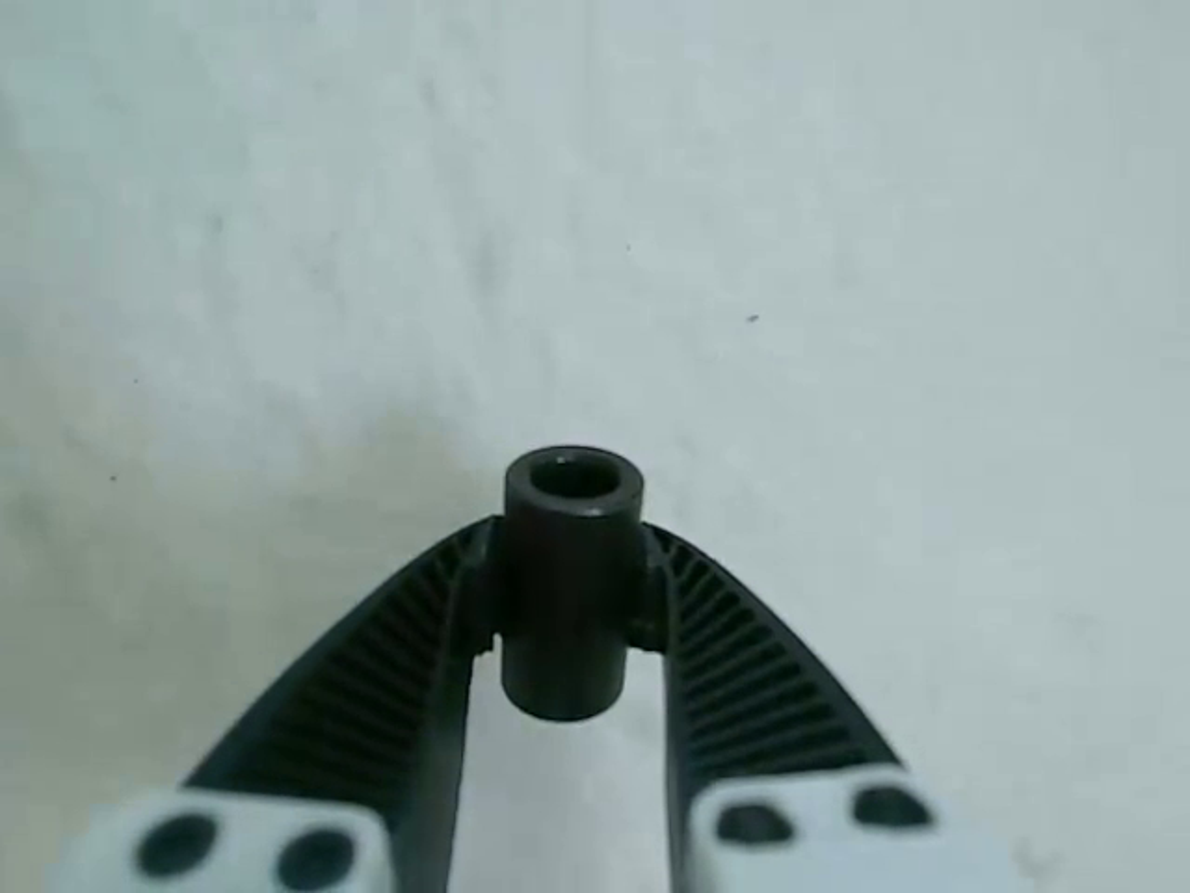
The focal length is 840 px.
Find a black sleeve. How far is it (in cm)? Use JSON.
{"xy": [568, 579], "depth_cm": 11.6}
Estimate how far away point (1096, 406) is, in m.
0.171
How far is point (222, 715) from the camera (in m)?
0.153
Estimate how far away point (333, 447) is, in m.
0.156
